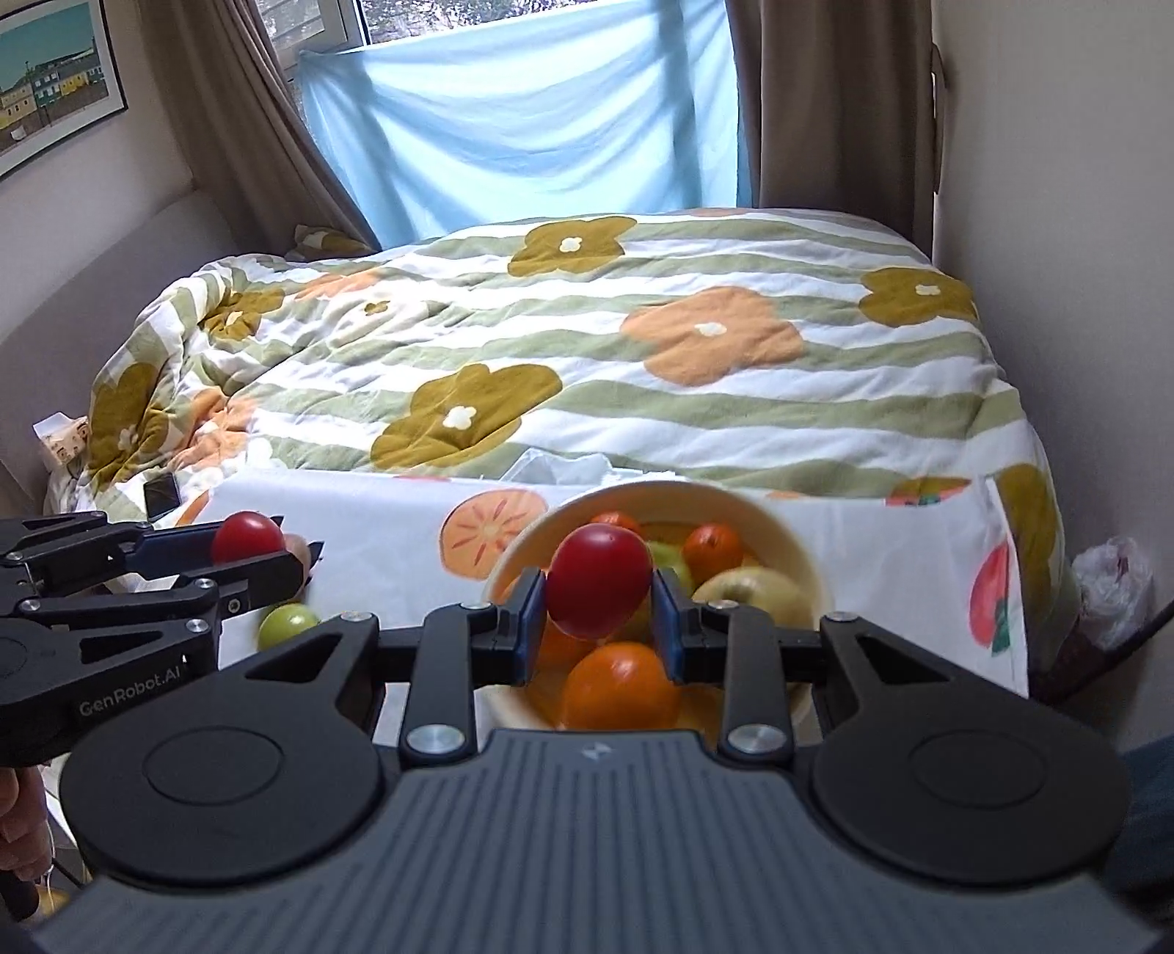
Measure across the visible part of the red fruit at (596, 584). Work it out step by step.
Physical size ≈ 3.1 cm
Opposite edges: (579, 637), (616, 526)
Apparent size = √((616 - 579)² + (637 - 526)²) = 117 px
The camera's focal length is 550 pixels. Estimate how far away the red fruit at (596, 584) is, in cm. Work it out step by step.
Depth = focal length · physical size / apparent size = 550 · 3.1 / 117 = 14.6 cm
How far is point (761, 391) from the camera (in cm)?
72.8
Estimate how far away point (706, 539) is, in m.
0.31
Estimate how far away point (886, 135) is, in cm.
104.1
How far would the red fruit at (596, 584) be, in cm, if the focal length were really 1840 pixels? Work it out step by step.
Depth = focal length · physical size / apparent size = 1840 · 3.1 / 117 = 48.8 cm
